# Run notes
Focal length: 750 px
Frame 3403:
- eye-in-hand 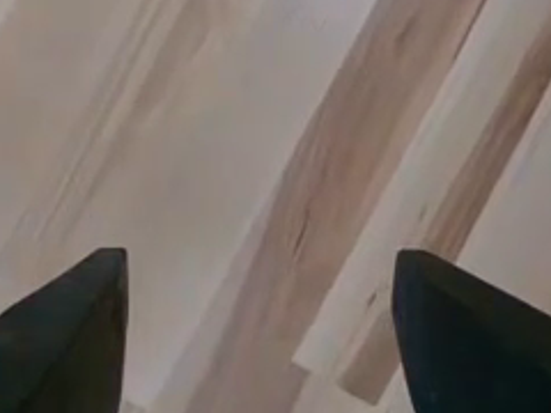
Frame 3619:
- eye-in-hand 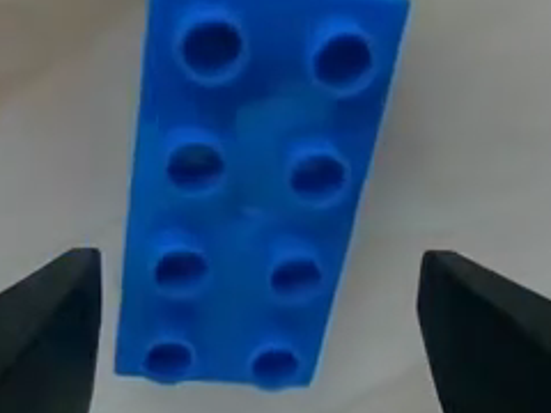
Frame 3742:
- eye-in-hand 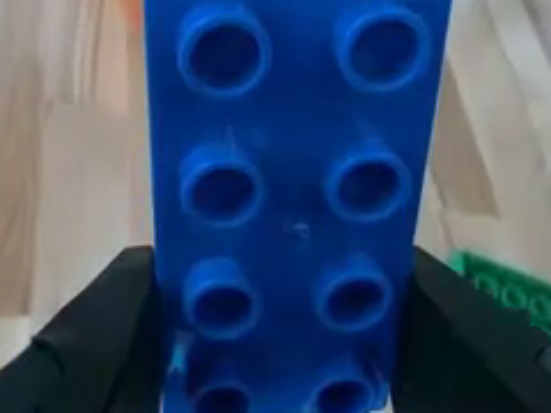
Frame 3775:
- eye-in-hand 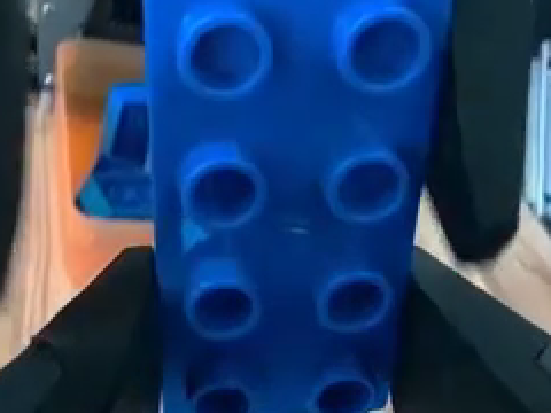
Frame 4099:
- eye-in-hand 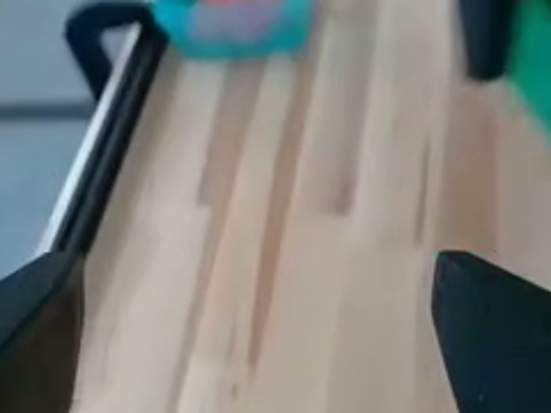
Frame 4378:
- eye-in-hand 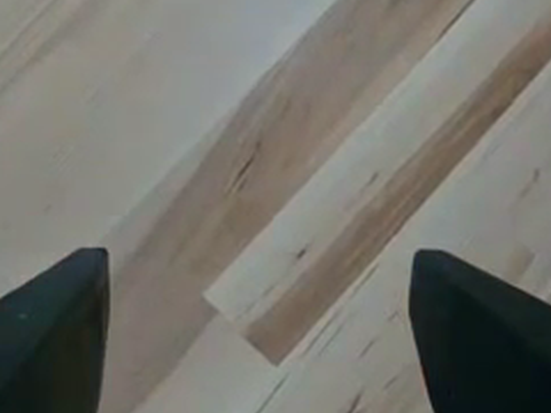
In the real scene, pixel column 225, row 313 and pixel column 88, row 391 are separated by 211 mm, point to point.
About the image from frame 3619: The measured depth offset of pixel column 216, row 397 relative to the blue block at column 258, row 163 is 53 mm.
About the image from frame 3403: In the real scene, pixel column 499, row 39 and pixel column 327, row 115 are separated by 87 mm, point to point.
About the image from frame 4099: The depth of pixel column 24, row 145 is 2026 mm.
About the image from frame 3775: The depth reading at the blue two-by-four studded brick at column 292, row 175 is 88 mm.
